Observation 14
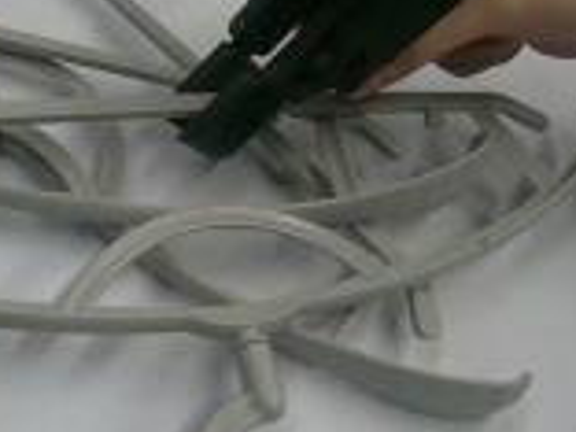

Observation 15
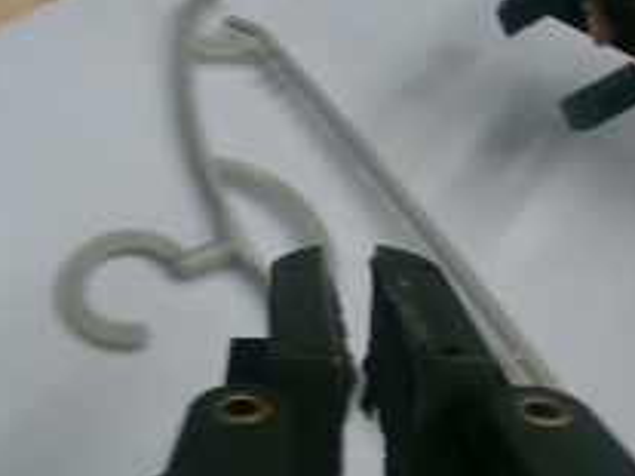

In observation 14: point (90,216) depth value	0.31 m
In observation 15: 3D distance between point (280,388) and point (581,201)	0.39 m
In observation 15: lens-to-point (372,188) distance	0.40 m
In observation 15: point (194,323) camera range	0.31 m
